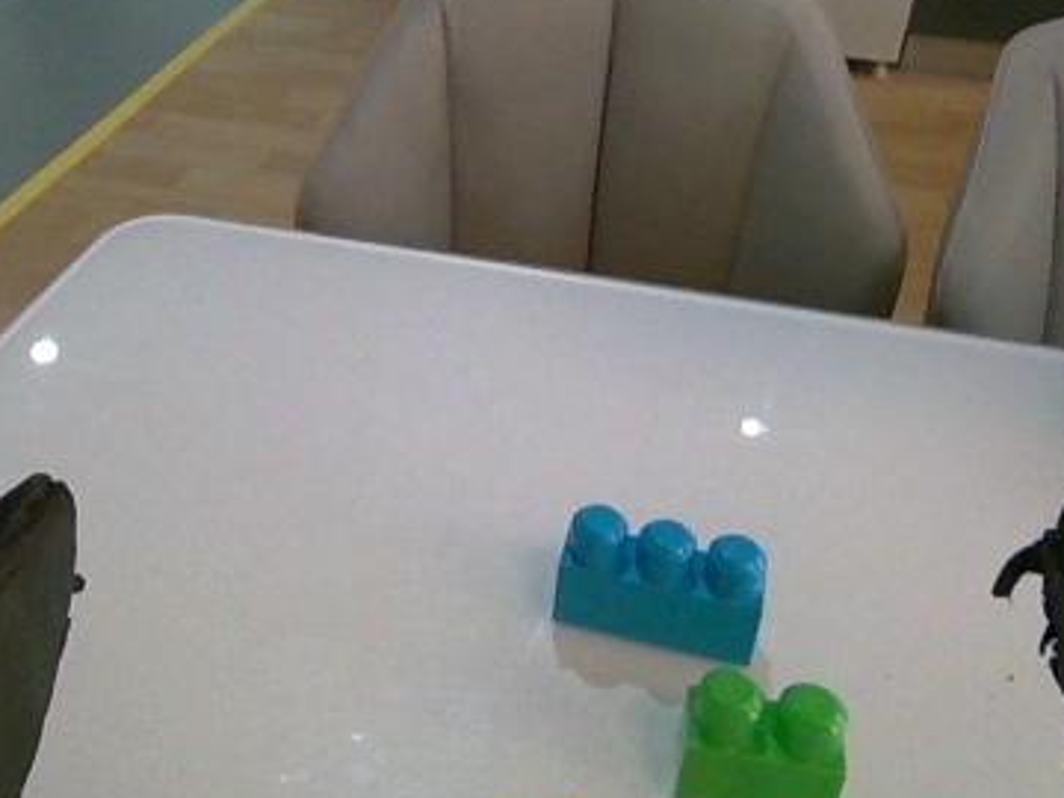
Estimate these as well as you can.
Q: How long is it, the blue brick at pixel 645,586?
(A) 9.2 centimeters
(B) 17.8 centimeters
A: (A) 9.2 centimeters
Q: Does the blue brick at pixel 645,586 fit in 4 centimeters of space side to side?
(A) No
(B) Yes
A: (A) No
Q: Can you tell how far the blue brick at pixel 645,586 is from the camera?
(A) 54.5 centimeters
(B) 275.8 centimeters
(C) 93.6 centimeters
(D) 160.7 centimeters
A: (A) 54.5 centimeters
